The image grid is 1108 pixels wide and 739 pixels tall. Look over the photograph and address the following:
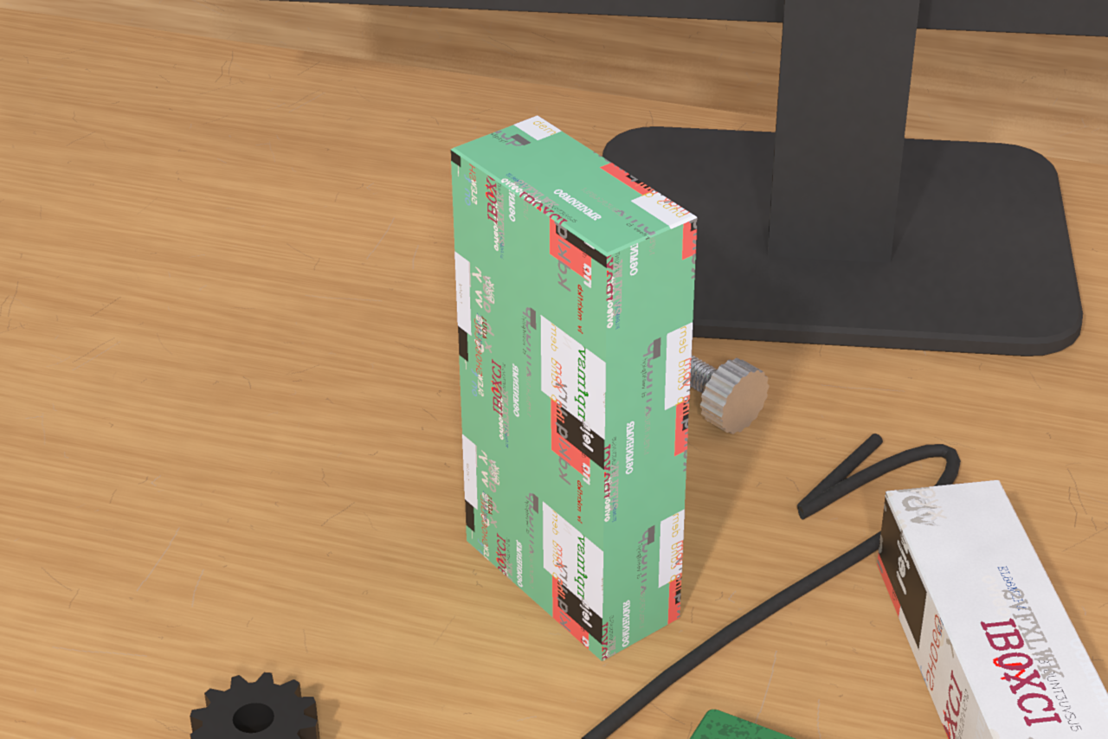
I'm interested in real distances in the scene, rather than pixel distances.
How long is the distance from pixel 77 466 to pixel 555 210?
0.896 ft

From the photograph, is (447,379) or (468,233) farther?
(447,379)

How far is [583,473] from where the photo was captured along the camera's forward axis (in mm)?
677

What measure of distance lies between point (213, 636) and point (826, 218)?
0.34m

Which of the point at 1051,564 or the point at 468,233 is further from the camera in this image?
the point at 1051,564

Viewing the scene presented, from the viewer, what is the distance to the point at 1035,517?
781mm

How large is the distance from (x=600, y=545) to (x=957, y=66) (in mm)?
560

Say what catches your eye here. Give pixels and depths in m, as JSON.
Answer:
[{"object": "monitor", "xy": [840, 185], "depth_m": 0.886}]

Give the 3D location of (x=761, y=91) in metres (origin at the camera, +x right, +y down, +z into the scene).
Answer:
(0.123, -0.165, 1.195)

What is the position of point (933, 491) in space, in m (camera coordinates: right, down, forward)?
(0.138, 0.045, 0.735)

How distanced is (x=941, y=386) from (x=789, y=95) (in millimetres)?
140

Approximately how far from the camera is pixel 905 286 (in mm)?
891

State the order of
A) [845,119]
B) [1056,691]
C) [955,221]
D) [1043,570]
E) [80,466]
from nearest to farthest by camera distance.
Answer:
[1056,691]
[1043,570]
[80,466]
[845,119]
[955,221]

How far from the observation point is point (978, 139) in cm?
117.1

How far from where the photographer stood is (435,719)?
69.6 centimetres

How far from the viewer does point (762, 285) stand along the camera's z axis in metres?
0.89

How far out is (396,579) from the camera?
0.75m

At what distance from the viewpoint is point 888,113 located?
862 mm
